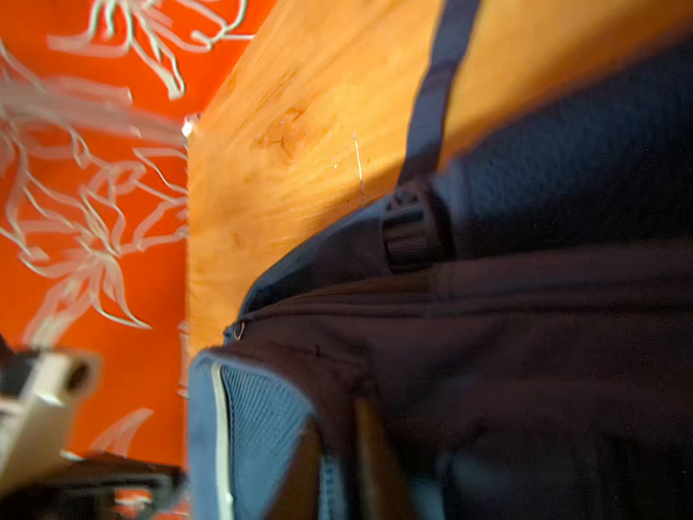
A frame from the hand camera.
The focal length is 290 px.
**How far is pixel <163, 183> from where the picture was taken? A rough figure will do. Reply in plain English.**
The depth of pixel <163, 183> is 645 mm.

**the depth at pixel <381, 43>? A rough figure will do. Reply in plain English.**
Measured from the camera, pixel <381, 43> is 202 mm away.

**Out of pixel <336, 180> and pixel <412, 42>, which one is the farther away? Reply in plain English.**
Seen from the camera, of pixel <336, 180> and pixel <412, 42> the further one is pixel <336, 180>.

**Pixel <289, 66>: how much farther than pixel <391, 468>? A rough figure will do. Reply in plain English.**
From the viewpoint, pixel <289, 66> is farther than pixel <391, 468> by approximately 232 mm.

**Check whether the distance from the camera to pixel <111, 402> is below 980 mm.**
yes

